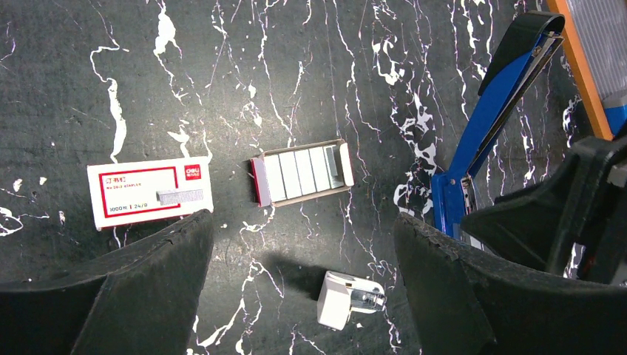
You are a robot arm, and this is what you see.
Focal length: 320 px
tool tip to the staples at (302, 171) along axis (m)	0.084
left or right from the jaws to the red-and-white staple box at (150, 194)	left
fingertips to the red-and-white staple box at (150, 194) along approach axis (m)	0.038
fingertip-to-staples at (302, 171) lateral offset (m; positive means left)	0.002
